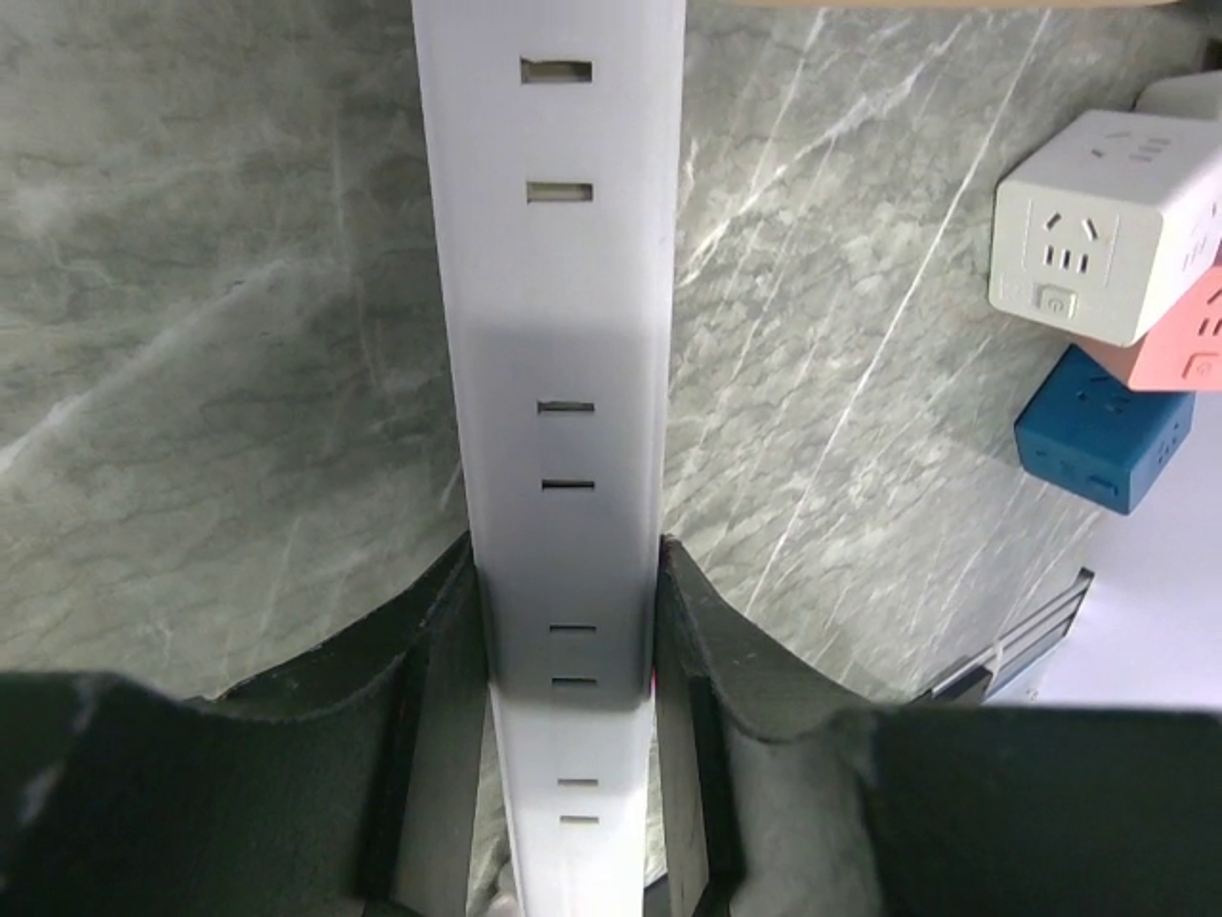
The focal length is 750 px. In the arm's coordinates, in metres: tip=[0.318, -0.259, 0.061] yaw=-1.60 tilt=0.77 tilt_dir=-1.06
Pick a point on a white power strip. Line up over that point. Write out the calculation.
White power strip: at (548, 94)
Spot straight below the gripper: (457, 458)
Error right in the picture ≈ -0.015 m (measured in the arm's xy plane; from this camera angle, the point appears right of the landing spot)
Error up in the picture ≈ 0.084 m
Picture right, in the arm's axes = (cos(yaw), sin(yaw)) = (cos(-1.60), sin(-1.60)) = (-0.029, -1.000)
Picture up, in the arm's axes = (-sin(yaw), cos(yaw)) = (1.000, -0.029)
Move = error right * picture right + error up * picture up = -0.015 * (-0.029, -1.000) + 0.084 * (1.000, -0.029) = (0.084, 0.013) m
Goal = tip + move = (0.318, -0.259) + (0.084, 0.013) = (0.402, -0.246) m
Distance to move = sqrt(0.084^2 + 0.013^2) = 0.085 m
Lined up before the move (within 0.02 m)? 0.085 >= 0.02, so no
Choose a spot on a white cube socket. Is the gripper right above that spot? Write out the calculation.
White cube socket: at (1110, 218)
Spot straight below the gripper: (457, 458)
Error right in the picture ≈ 0.228 m
Error up in the picture ≈ 0.039 m
Picture right, in the arm's axes = (cos(yaw), sin(yaw)) = (cos(-1.60), sin(-1.60)) = (-0.029, -1.000)
Picture up, in the arm's axes = (-sin(yaw), cos(yaw)) = (1.000, -0.029)
Move = error right * picture right + error up * picture up = 0.228 * (-0.029, -1.000) + 0.039 * (1.000, -0.029) = (0.032, -0.229) m
Goal = tip + move = (0.318, -0.259) + (0.032, -0.229) = (0.350, -0.488) m
Distance to move = sqrt(0.032^2 + (-0.229)^2) = 0.231 m
Lined up (within 0.02 m)? 0.231 >= 0.02, so no
